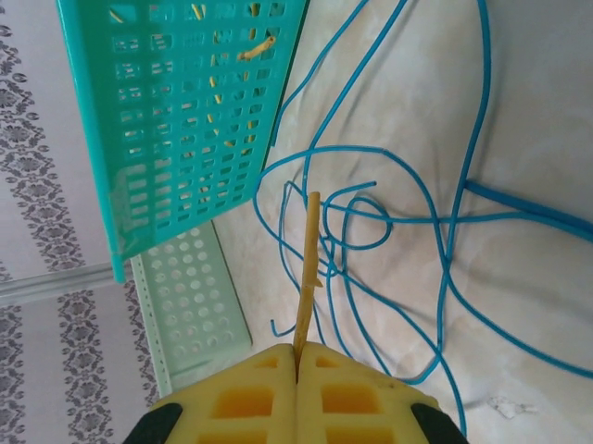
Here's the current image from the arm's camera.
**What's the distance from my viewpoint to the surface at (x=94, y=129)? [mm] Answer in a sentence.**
Relative to the camera, the surface at (x=94, y=129) sits at a depth of 133 millimetres.

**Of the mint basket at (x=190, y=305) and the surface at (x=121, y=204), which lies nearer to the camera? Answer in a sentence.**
For the mint basket at (x=190, y=305) versus the surface at (x=121, y=204), closer to the camera is the surface at (x=121, y=204).

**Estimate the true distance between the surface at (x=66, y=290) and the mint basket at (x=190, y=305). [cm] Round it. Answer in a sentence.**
The vector from the surface at (x=66, y=290) to the mint basket at (x=190, y=305) has a length of 61 centimetres.

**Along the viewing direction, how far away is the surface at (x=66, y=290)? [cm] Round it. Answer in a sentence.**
The surface at (x=66, y=290) lies at roughly 80 centimetres from the camera.

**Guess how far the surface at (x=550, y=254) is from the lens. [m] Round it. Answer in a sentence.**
The surface at (x=550, y=254) sits 0.10 metres from the camera.

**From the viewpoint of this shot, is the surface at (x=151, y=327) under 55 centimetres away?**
Yep.

